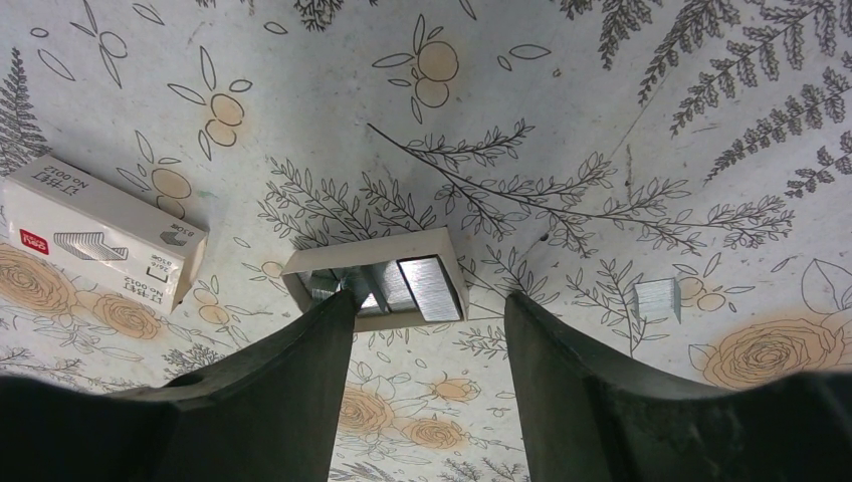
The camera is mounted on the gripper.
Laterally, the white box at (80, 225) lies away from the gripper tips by 11 centimeters left.
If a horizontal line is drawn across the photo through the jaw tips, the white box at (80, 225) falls above it.
